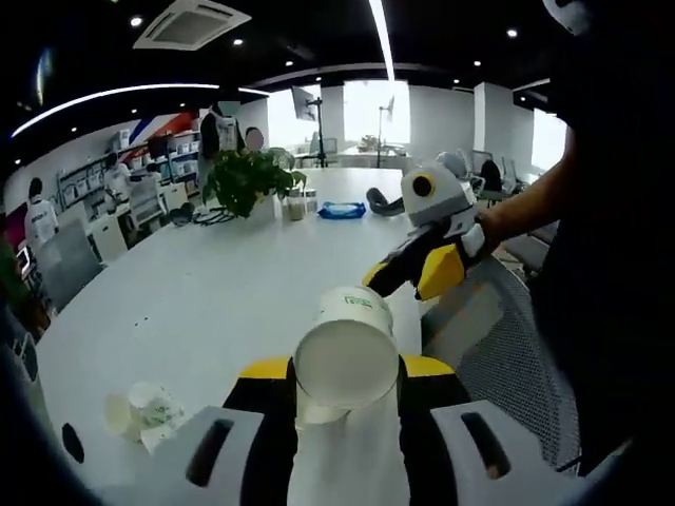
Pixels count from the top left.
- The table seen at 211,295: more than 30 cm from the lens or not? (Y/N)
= Y.
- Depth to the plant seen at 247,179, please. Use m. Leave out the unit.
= 0.66
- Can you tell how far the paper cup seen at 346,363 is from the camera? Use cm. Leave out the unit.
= 10
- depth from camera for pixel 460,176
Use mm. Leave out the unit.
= 219
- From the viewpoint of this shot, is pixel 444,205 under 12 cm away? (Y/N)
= N.
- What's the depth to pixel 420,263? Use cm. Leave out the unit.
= 25
